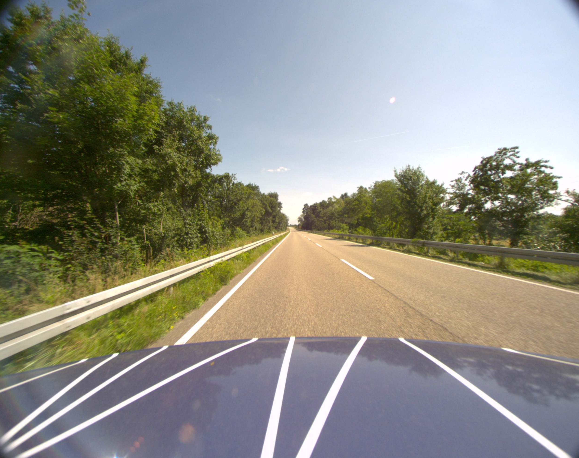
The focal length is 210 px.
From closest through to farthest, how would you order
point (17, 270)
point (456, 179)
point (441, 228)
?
point (17, 270), point (456, 179), point (441, 228)

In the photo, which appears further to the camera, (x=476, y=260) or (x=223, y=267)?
(x=476, y=260)

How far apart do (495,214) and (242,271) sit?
47.9ft

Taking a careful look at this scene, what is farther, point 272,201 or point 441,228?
point 272,201

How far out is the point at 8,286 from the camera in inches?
175

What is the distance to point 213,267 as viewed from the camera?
21.0 ft

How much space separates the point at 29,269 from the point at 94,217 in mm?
6694

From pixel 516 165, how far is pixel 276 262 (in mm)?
14865

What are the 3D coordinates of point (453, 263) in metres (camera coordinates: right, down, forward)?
(6.73, 1.44, 8.60)

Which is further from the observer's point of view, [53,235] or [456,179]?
[456,179]

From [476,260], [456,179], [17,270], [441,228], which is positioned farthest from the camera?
[441,228]

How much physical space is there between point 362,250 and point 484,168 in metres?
8.70

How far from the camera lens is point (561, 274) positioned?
679 centimetres

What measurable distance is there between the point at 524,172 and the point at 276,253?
1424 cm

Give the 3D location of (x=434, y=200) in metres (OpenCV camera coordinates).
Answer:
(14.37, -2.86, 20.93)

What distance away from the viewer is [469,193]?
15.9 m

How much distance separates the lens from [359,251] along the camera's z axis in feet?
46.6

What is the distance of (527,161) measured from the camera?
1186cm

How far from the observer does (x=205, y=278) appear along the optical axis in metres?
5.84

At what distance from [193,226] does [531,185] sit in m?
19.9

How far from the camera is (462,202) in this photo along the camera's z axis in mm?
13016

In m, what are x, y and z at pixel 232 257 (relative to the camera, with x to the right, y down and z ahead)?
(-2.38, 1.20, 8.74)

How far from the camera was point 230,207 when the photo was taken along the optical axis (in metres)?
31.5
